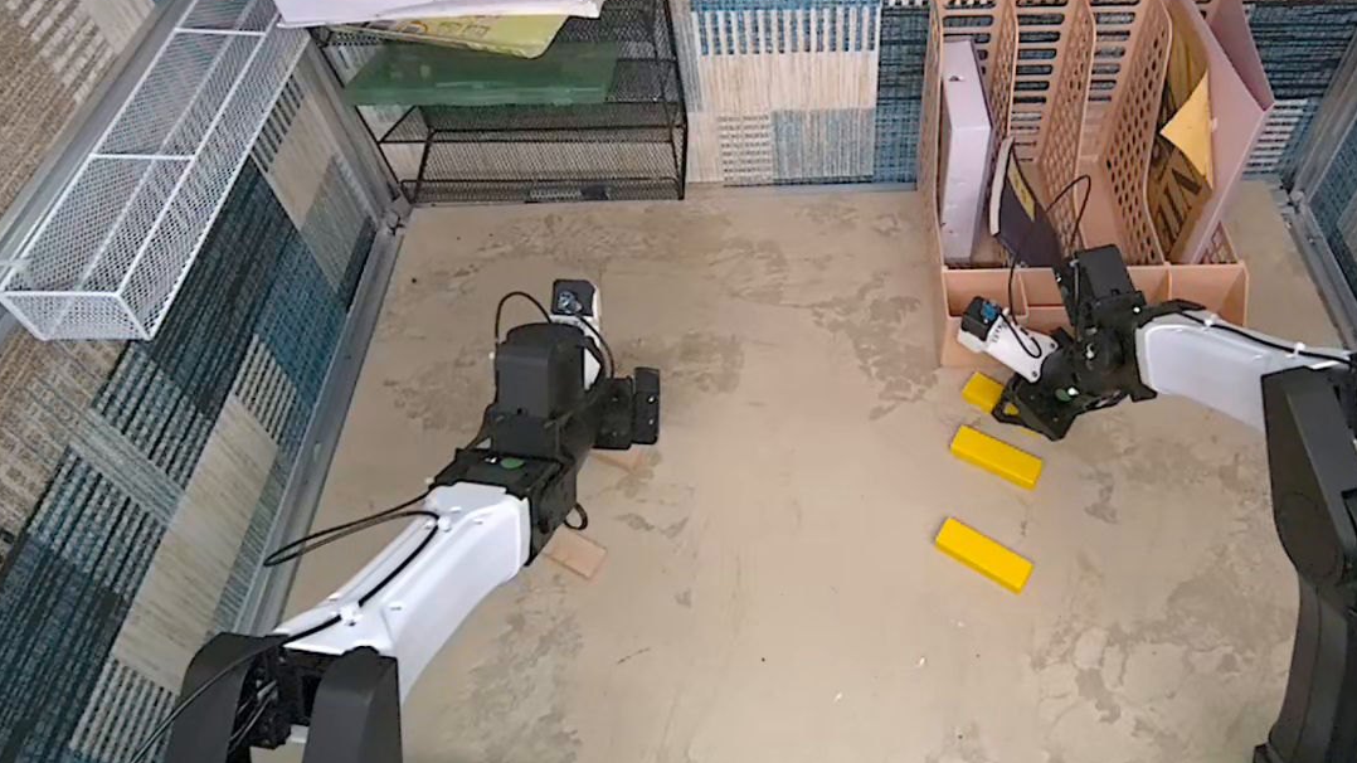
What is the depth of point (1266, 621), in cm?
88.4
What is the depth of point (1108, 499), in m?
0.960
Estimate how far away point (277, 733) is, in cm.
46.8
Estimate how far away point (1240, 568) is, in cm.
90.8
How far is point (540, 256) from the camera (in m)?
1.170
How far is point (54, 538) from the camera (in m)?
0.721
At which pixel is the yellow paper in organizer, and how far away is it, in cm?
(1190, 127), 92.3 cm
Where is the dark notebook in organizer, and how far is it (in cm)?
(1029, 227), 109.9 cm
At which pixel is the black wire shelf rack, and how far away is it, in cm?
(632, 145), 121.2 cm
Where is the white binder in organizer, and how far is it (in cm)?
(967, 116), 100.7 cm
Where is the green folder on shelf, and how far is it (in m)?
(562, 76), 1.020 m
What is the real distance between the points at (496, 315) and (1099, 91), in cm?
79.2
